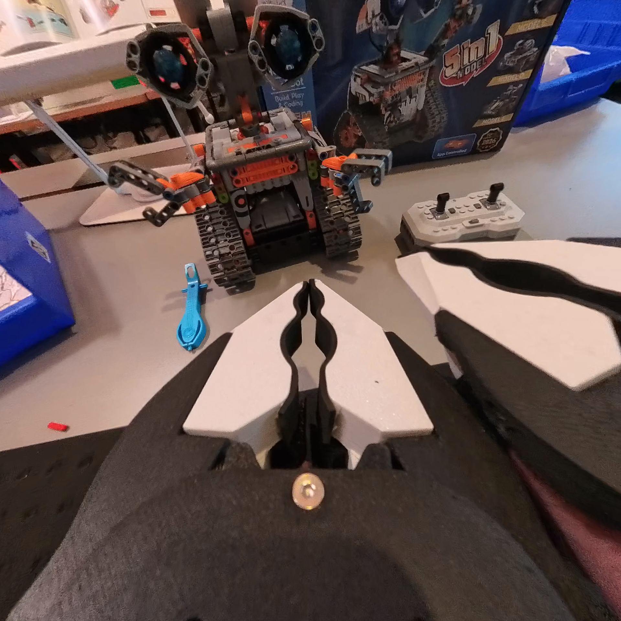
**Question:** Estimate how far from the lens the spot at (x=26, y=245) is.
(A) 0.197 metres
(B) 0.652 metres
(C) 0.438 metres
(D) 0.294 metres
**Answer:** (D)

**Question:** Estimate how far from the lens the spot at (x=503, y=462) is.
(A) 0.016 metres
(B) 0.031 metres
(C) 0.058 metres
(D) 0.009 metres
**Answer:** (C)

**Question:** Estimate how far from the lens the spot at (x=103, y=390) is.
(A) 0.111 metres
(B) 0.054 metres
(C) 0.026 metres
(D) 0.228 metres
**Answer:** (D)

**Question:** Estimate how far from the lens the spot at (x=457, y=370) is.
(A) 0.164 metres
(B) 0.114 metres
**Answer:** (B)

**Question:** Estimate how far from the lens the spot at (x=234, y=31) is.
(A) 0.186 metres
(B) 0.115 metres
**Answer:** (A)

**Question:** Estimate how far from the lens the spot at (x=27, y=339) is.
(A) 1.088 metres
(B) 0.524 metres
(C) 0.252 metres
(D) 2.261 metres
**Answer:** (C)

